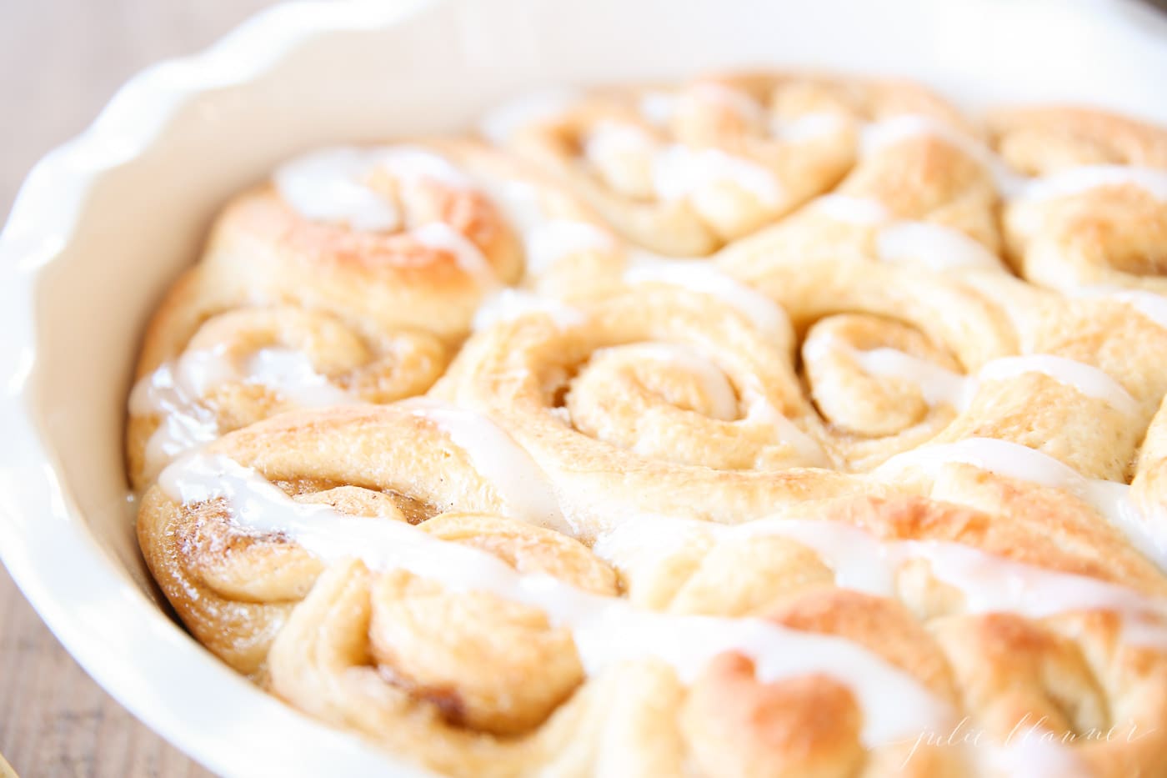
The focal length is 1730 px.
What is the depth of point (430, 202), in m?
0.292
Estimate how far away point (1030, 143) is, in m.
0.309
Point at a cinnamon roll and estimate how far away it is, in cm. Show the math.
Position in the image: (341, 285)
Edges: (131, 401), (540, 180)
Size in pixels = √((540 - 131)² + (401 - 180)²) = 465 px
Physical size ≈ 7.5 cm
Depth = focal length × physical size / size in pixels = 1730 × 7.5 / 465 = 27.9 cm
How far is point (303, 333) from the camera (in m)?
0.270
